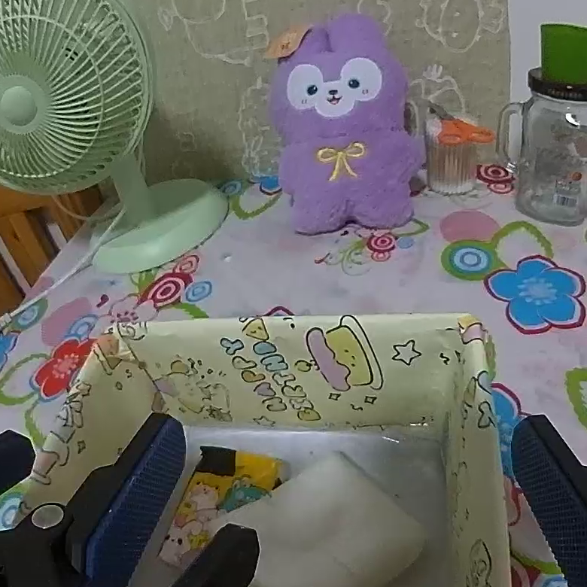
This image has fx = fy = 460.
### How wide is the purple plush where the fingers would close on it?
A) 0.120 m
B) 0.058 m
A)

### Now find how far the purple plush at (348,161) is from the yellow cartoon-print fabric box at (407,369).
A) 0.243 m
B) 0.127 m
A)

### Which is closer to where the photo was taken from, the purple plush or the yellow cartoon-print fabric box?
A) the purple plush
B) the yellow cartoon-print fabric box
B)

